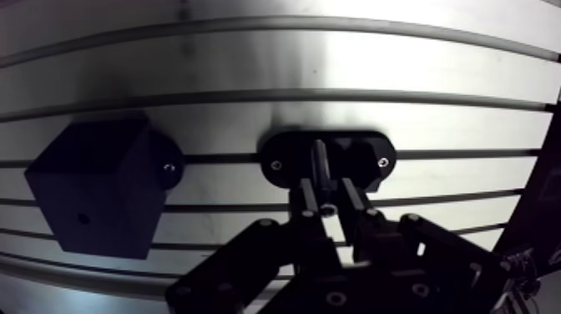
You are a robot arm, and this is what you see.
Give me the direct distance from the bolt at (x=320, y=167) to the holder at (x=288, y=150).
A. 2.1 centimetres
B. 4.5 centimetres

B.

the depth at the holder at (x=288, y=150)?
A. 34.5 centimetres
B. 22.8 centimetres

B.

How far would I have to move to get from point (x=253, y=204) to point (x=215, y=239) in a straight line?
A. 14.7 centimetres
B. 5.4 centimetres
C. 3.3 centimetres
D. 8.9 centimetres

B.

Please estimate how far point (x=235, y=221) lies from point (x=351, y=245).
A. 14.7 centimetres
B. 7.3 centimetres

A.

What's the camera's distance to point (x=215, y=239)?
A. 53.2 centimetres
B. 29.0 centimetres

B.

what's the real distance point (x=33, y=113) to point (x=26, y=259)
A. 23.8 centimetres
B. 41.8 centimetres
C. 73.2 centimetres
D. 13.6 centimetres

A.

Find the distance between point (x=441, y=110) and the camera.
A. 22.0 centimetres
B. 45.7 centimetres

A.

